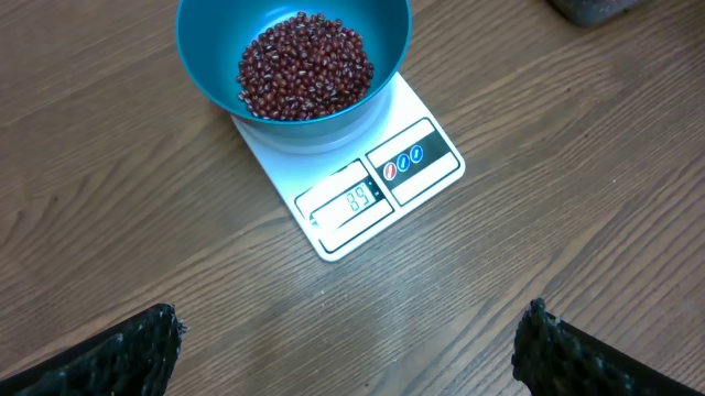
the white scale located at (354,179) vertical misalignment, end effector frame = Down 0.050 metres.
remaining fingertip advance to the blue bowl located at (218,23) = 0.251 metres.
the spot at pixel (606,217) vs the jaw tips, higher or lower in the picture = Higher.
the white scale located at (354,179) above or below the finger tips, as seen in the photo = Above.
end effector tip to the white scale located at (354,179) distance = 0.221 metres.
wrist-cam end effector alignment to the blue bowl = Left 0.110 metres, up 0.073 metres.
